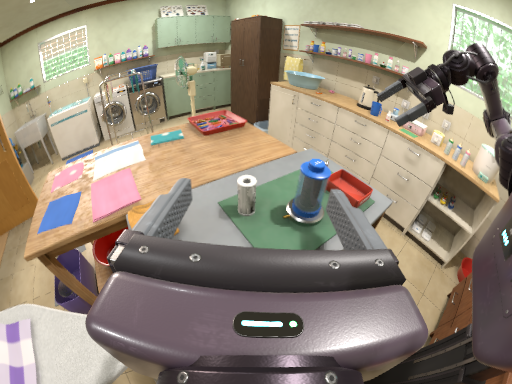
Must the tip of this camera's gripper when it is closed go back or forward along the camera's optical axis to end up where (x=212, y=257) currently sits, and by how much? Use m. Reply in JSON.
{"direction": "back", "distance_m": 0.094}

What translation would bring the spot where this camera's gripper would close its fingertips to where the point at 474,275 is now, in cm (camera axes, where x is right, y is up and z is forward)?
(35.9, -13.7, 2.3)

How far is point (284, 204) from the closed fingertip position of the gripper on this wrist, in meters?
0.579

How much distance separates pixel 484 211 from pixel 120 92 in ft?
15.769

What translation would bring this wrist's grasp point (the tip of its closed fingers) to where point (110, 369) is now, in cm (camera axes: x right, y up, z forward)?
(-29.1, -34.8, 6.6)

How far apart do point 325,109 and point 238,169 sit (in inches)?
57.92

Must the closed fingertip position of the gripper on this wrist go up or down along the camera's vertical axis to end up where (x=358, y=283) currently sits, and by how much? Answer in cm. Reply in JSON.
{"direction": "down", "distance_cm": 3.0}

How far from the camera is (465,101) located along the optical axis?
1027 mm

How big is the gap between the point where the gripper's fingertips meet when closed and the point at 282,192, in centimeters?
62.8

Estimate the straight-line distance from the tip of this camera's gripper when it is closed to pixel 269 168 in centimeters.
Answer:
76.9

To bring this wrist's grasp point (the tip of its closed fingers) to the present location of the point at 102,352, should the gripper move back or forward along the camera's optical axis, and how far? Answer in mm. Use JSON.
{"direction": "forward", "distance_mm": 89}

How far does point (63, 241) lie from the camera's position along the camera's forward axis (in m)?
0.535

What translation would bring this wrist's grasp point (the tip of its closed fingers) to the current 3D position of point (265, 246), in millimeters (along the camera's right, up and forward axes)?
(24, -156, 427)

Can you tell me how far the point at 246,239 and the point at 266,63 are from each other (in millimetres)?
2870

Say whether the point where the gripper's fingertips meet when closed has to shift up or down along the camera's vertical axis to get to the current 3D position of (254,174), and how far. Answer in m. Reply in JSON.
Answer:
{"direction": "up", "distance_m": 0.076}

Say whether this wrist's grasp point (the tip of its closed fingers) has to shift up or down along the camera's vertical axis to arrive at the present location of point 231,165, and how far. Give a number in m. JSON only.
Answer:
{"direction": "up", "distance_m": 0.122}

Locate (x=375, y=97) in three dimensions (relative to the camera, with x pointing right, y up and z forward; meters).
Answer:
(1.285, 1.016, 1.828)

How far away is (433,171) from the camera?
1204 millimetres

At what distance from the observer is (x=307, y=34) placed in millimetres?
2137

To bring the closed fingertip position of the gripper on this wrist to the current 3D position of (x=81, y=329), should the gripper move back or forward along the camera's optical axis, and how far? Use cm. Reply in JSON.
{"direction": "forward", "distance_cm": 11.1}
